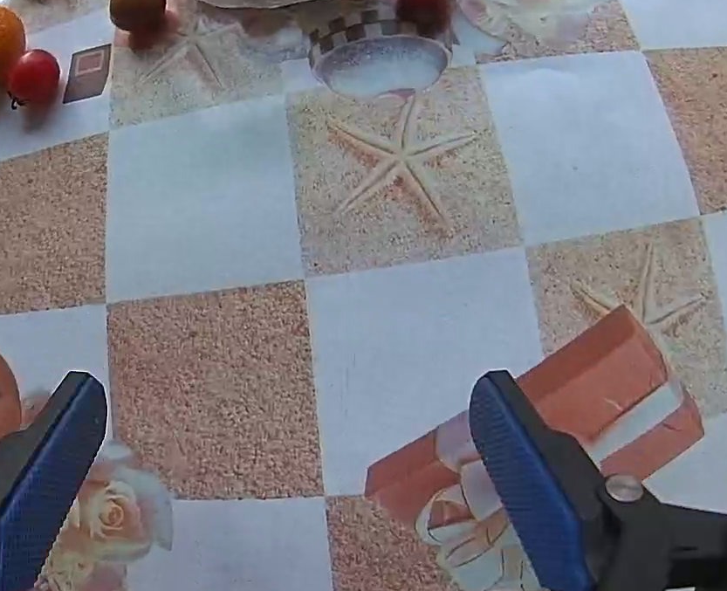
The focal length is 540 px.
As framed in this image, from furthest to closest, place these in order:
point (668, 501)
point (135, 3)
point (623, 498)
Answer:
point (135, 3) > point (668, 501) > point (623, 498)

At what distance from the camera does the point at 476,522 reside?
5.60 inches

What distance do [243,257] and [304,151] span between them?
0.039 meters

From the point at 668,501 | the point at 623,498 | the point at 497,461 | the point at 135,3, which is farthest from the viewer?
the point at 135,3

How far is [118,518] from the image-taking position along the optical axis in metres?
0.148

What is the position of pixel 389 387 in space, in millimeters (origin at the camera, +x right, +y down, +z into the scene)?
(8, 26, 150)

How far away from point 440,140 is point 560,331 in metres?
0.069

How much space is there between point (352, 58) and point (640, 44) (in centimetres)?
10.8

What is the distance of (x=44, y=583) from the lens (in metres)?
0.144

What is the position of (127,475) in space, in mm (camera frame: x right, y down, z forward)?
(-71, 58, 150)

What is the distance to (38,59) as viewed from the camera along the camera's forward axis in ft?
0.526

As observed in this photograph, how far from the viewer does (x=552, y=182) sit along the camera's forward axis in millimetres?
157

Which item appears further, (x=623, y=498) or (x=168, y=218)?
(x=168, y=218)

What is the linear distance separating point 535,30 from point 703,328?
0.115 meters

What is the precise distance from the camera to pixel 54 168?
0.557ft

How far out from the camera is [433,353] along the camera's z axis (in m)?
0.151

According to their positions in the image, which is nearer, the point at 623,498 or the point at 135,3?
the point at 623,498

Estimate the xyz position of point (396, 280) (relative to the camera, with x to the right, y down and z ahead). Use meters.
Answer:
(0.010, -0.004, 0.156)

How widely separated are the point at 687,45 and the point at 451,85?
0.100 metres

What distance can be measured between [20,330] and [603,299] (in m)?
0.192

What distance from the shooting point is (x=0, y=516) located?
62mm

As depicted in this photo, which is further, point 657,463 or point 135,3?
point 135,3

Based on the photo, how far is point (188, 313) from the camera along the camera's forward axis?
0.158 meters
